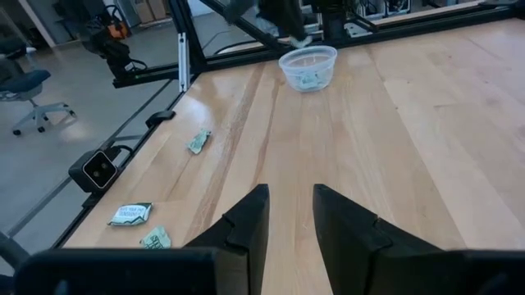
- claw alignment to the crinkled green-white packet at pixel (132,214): left: 16.9 cm, down: 13.0 cm
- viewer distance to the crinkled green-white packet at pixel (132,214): 31.9 cm
